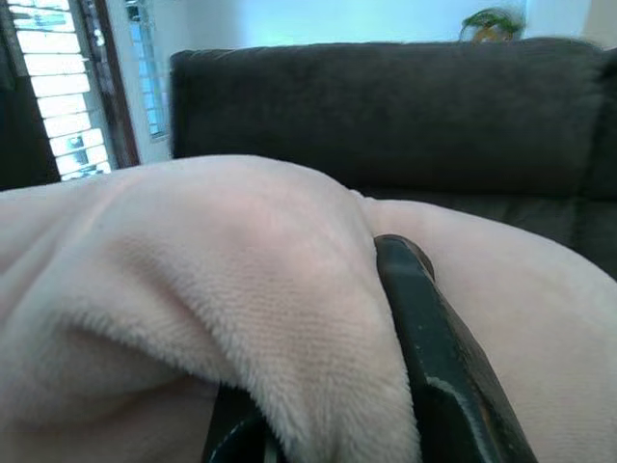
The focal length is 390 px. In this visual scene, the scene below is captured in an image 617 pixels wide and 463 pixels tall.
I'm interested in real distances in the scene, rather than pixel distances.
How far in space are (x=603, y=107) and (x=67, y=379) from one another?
65.7cm

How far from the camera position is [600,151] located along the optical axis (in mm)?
528

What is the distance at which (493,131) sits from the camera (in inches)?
21.06

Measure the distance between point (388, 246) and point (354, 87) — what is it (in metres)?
0.534

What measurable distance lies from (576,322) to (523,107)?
53.9 cm

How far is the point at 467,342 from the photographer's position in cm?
6.0

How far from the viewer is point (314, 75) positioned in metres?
0.590

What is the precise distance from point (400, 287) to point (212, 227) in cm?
3.3

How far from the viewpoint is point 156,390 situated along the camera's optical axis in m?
0.067

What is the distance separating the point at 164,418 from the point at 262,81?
0.599 metres

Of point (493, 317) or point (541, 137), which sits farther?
point (541, 137)

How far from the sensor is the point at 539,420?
0.064 m

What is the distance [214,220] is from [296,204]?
0.56 inches

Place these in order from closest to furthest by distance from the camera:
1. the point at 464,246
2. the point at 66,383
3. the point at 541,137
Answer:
the point at 66,383 → the point at 464,246 → the point at 541,137

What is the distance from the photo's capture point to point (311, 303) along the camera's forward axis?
56 millimetres

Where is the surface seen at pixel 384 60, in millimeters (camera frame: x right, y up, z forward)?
(114, 241, 577)

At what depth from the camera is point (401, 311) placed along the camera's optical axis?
6.3 cm

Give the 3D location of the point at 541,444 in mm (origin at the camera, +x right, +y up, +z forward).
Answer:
(38, -36, 62)

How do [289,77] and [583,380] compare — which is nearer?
[583,380]

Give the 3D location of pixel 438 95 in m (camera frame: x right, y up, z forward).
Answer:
(0.184, 0.179, 0.545)

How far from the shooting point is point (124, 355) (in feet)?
0.197

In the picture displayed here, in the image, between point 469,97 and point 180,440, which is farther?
point 469,97

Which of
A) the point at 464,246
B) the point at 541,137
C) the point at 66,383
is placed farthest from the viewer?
the point at 541,137
